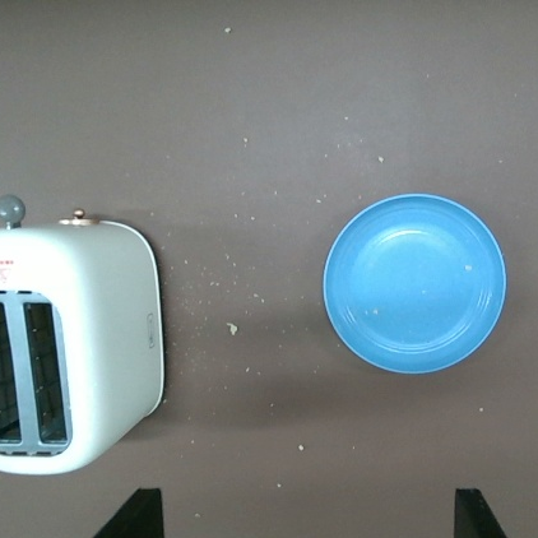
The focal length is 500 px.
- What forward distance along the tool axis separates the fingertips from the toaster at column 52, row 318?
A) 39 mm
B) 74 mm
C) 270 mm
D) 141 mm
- C
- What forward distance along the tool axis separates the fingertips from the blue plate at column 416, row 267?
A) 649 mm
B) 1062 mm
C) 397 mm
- C
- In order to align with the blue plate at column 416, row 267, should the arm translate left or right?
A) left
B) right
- B
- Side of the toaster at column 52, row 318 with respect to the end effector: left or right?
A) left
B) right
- A
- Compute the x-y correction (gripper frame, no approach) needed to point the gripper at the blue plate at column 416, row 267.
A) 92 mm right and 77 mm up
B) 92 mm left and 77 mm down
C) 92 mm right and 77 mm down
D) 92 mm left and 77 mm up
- A
